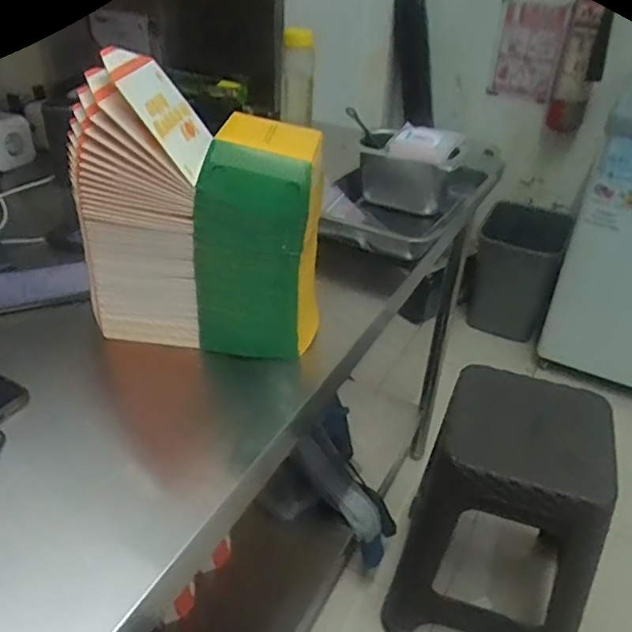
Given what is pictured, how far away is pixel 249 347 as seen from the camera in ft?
2.053

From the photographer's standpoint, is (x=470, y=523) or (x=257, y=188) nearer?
(x=257, y=188)

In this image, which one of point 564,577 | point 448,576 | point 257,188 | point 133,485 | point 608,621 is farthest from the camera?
point 608,621

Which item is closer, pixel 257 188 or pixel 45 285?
pixel 257 188

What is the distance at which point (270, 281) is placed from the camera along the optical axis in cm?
58.3

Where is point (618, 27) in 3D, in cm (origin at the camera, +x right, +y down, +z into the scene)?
(60.6, -57.8, 121.4)

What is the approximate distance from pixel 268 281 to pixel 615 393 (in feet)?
5.028

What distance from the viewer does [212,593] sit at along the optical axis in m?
1.099

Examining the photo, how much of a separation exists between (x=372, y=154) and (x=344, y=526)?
0.732m

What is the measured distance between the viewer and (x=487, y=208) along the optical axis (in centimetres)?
184.9

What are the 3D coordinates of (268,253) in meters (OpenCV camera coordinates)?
(-0.044, -0.058, 0.564)

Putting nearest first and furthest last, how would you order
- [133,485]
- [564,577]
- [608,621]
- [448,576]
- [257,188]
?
[257,188]
[133,485]
[564,577]
[448,576]
[608,621]

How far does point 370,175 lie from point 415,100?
117.0 centimetres

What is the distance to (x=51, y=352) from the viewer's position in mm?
667

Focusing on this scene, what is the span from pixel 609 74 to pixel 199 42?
86.9 centimetres

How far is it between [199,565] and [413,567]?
0.397 meters

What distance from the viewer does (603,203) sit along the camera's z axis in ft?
4.631

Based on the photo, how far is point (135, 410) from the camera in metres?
0.684

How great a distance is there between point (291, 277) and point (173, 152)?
0.508 feet

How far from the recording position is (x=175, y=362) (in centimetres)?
67.6

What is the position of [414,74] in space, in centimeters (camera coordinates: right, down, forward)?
(30.3, -74.4, 187.0)

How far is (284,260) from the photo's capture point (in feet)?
1.861
